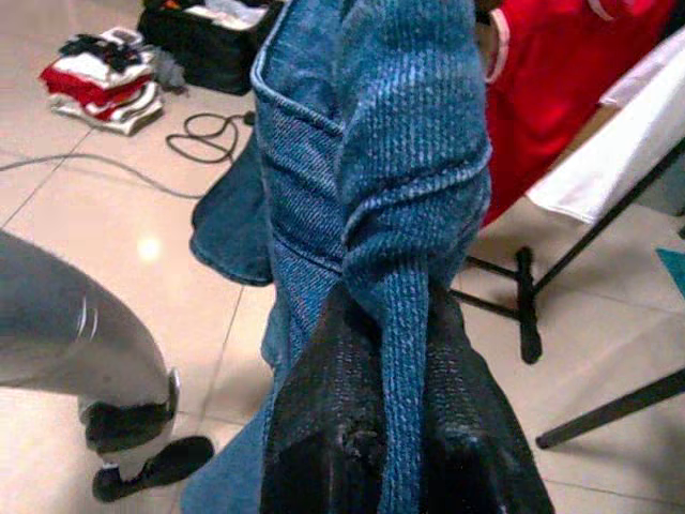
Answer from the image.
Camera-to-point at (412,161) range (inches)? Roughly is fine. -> 3 in
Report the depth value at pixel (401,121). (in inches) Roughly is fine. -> 3 in
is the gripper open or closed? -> closed on the blue fabric
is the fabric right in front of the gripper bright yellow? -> no, the fabric at the gripper is blue.
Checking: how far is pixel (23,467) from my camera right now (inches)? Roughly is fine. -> 27 in
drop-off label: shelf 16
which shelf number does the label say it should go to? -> the label says shelf 16.
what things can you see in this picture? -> there's blue denim, a black gripper, red and white cloth, a stack of folded clothes, an open black case, a cable, a grey robot-like part and some black metal legs on a tiled floor.
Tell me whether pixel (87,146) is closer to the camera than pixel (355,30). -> No
